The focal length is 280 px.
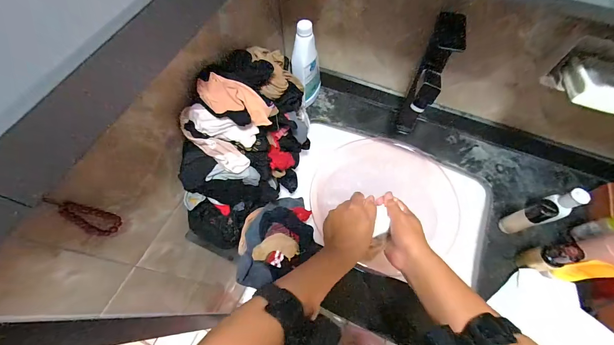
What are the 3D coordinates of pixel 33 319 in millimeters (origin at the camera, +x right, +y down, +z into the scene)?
(-350, 189, 352)

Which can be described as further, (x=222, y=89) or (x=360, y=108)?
(x=360, y=108)

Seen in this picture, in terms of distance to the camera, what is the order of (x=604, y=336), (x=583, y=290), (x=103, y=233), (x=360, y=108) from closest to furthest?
1. (x=103, y=233)
2. (x=604, y=336)
3. (x=583, y=290)
4. (x=360, y=108)

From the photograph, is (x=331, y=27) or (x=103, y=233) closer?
(x=103, y=233)

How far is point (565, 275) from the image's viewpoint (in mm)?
489

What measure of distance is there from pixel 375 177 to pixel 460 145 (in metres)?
0.215

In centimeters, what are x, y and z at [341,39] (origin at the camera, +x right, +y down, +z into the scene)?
(8.0, -30.9, 63.9)

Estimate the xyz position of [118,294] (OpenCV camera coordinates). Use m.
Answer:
(-0.328, 0.212, 0.480)

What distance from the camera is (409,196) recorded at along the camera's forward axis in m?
0.657

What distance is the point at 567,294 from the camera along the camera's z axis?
19.21 inches

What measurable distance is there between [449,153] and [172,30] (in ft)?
2.023

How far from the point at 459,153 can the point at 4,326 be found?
822 millimetres

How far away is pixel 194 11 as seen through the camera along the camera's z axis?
42.6cm

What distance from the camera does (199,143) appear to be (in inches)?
18.09

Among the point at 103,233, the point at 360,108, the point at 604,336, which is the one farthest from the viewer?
the point at 360,108

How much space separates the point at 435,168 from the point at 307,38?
0.409 m

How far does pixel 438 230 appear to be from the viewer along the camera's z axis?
2.016ft

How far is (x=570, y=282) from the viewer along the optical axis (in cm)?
49.8

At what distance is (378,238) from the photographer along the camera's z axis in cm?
46.6

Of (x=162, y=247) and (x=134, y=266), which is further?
(x=162, y=247)

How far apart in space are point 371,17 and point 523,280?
0.598 meters

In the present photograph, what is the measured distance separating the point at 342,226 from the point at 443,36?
38.9 centimetres

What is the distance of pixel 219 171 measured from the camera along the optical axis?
0.473m
